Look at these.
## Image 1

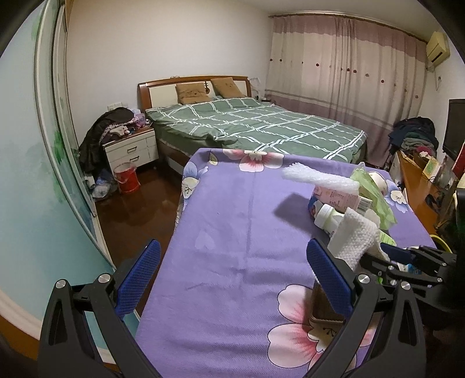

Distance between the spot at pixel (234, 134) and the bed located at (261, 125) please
38.9 centimetres.

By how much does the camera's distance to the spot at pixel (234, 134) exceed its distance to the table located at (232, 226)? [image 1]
94.7 centimetres.

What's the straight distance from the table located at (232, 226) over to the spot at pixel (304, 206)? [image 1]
15.3 centimetres.

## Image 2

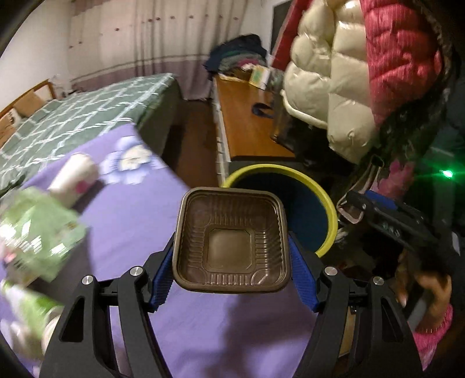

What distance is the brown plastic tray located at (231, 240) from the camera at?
11.5 centimetres.

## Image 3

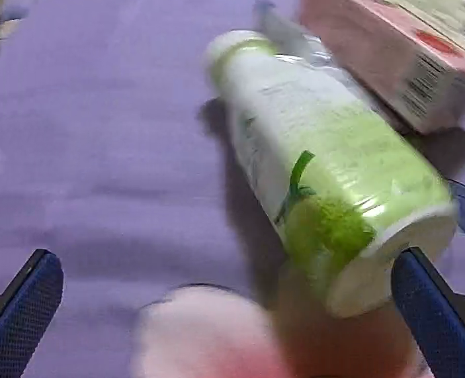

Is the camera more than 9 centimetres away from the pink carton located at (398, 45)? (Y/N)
Y.

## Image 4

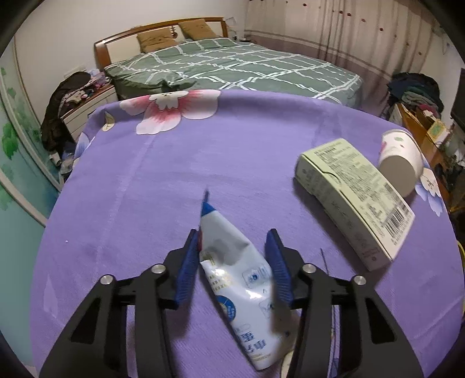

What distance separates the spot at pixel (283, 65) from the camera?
105.6 centimetres.

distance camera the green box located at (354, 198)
11.1 centimetres.

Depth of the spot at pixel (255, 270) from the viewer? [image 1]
22.7 centimetres.

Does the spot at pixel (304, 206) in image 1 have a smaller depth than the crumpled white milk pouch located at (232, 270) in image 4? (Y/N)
N.

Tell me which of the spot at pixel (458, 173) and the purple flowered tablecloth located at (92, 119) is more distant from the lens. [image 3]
The purple flowered tablecloth located at (92, 119).

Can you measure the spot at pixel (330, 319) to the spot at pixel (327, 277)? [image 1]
13.5 centimetres.

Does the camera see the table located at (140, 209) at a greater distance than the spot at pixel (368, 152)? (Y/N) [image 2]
N.

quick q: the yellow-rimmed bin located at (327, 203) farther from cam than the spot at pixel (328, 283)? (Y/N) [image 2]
Y.

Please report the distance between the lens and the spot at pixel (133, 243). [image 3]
17.3 centimetres.

